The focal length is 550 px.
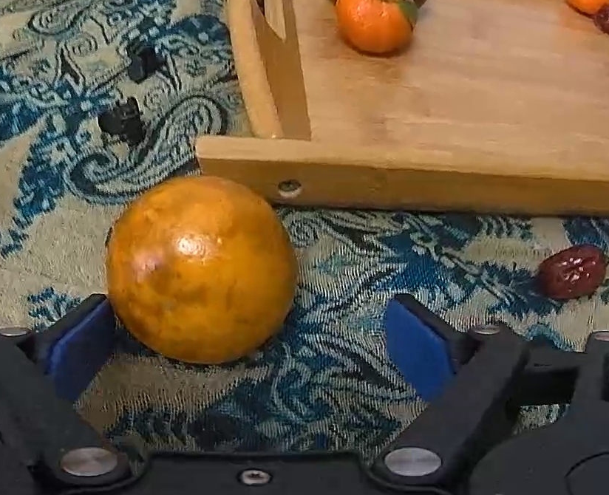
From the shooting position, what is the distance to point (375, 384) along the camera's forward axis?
165mm

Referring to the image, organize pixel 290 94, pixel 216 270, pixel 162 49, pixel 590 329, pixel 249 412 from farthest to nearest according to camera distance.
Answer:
1. pixel 162 49
2. pixel 290 94
3. pixel 590 329
4. pixel 249 412
5. pixel 216 270

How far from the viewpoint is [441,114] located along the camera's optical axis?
0.239m

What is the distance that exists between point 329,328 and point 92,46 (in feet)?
0.623

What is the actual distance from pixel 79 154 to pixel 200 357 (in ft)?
0.355

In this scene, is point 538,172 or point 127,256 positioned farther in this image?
point 538,172

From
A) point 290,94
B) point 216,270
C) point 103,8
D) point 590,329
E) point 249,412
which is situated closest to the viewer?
point 216,270

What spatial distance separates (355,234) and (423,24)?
16.8cm

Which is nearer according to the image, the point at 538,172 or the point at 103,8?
the point at 538,172

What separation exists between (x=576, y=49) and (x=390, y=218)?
22.0 cm

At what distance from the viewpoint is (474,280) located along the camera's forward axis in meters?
0.183

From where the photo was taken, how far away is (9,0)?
291 mm

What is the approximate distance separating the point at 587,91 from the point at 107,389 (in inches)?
11.29

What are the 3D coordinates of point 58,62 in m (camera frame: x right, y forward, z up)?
(-0.122, 0.244, 0.090)

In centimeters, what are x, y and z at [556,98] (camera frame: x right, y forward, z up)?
(13.8, 26.9, 7.6)

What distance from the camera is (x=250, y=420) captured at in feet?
0.506

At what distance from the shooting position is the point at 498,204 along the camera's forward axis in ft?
0.672

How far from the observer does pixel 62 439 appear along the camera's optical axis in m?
0.065

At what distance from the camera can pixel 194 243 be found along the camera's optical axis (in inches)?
5.25

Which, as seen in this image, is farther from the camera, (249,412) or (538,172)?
(538,172)

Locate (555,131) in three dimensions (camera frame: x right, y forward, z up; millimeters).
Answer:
(124, 247, 53)

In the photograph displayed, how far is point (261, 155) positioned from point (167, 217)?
0.169 ft

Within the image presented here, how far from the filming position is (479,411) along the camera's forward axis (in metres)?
0.076
